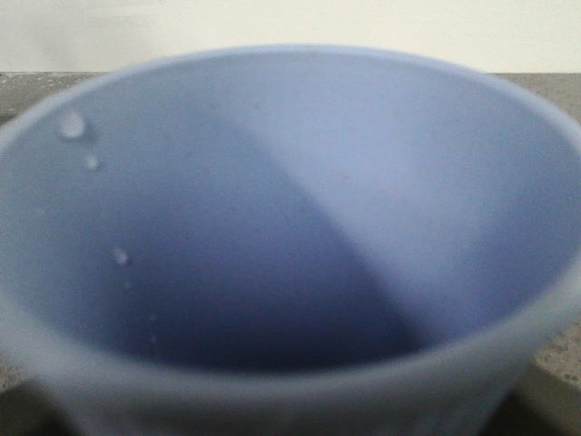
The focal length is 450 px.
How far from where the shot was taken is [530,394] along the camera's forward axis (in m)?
0.071

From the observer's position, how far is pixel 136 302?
0.102 m

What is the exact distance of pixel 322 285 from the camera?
123 millimetres

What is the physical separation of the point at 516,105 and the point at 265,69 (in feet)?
0.181

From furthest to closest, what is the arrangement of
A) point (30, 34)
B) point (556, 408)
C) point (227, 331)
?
point (30, 34) > point (227, 331) > point (556, 408)

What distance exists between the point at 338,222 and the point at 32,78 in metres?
0.416

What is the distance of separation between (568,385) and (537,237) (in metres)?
0.025

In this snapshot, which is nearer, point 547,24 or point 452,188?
point 452,188

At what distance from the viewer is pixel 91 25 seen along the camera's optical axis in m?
0.390

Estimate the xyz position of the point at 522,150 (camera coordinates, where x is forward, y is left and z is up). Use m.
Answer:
(0.091, -0.047, 0.011)

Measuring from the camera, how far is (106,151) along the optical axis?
0.305 ft

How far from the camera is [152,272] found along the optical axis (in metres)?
0.105

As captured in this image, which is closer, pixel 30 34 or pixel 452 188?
pixel 452 188

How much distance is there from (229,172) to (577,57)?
31.2 centimetres

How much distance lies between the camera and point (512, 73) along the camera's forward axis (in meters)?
0.330

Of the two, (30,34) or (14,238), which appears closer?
(14,238)

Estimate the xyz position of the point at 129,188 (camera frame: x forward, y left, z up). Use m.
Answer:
(0.097, 0.034, 0.004)

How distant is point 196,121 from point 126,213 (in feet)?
0.085

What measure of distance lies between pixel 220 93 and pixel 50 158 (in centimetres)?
3.9

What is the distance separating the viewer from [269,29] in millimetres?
355

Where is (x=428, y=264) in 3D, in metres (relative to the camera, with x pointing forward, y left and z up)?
(0.107, -0.034, -0.014)

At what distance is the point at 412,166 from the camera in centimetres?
10.6

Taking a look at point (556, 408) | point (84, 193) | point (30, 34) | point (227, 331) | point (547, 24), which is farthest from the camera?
point (30, 34)
